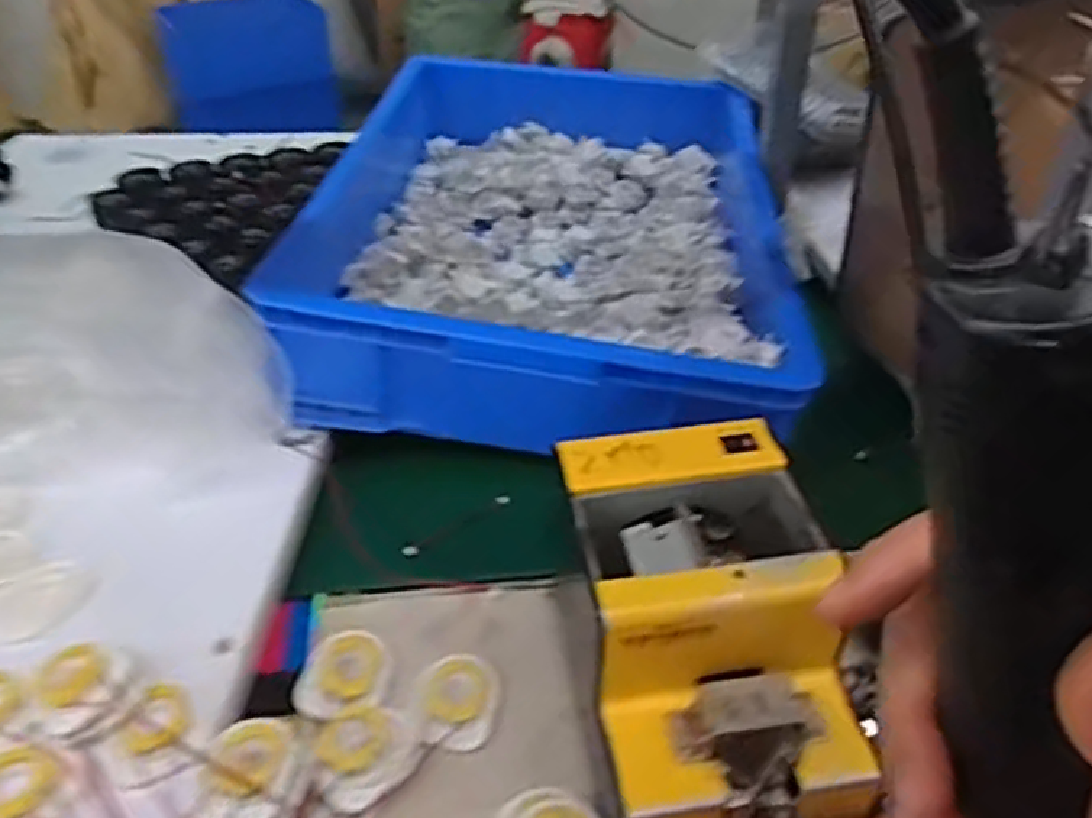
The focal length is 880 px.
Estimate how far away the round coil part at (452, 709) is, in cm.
53.4
